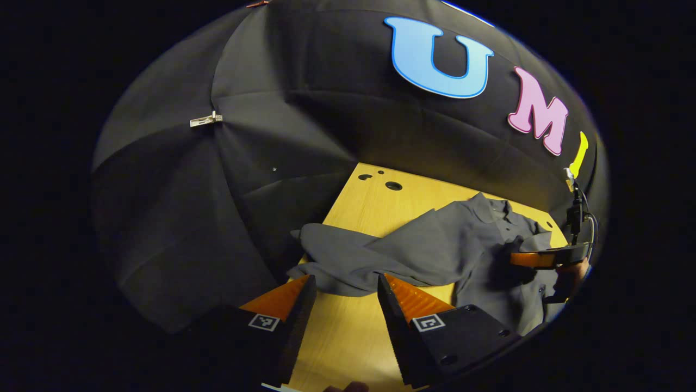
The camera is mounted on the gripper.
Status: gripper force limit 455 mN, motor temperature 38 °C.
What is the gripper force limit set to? The gripper force limit is 455 mN.
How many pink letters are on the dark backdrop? There is one pink letter.
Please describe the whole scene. A fisheye view looks past two gripper jaws with orange parts toward a light wooden table with a crumpled dark grey garment on it. Black fabric hangs behind and to the left, with large colourful letters at the upper right. An orange and black device with a cable is at the right edge.
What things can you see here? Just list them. Gripper jaws, a dark grey garment, a wooden table, black fabric, colourful letters, square markers, a cable, an orange and black device
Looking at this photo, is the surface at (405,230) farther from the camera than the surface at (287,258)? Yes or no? No
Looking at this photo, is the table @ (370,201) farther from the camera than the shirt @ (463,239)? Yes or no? Yes
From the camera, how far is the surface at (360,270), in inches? The surface at (360,270) sits 9.9 inches from the camera.
